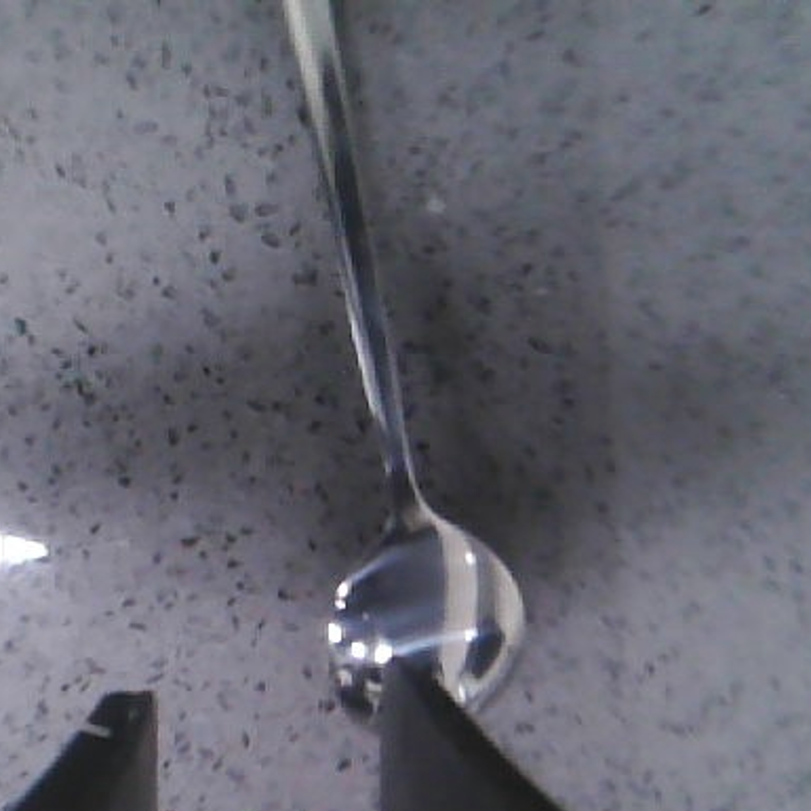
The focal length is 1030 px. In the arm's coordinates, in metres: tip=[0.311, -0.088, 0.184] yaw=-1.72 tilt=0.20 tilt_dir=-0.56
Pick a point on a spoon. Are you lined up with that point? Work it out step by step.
Spoon: at (432, 601)
Spot straight below the gripper: (245, 587)
Offset right in the picture: about 0.034 m
Offset up in the picture: about -0.004 m
Picture right, in the arm's axes = (cos(yaw), sin(yaw)) = (cos(-1.72), sin(-1.72)) = (-0.149, -0.989)
Picture up, in the arm's axes = (-sin(yaw), cos(yaw)) = (0.989, -0.149)
Move = offset right * picture right + offset up * picture up = 0.034 * (-0.149, -0.989) + (-0.004) * (0.989, -0.149) = (-0.009, -0.033) m
Goal = tip + move = (0.311, -0.088) + (-0.009, -0.033) = (0.302, -0.121) m
Distance to move = sqrt((-0.009)^2 + (-0.033)^2) = 0.034 m
Lined up (within 0.02 m)? 0.034 >= 0.02, so no
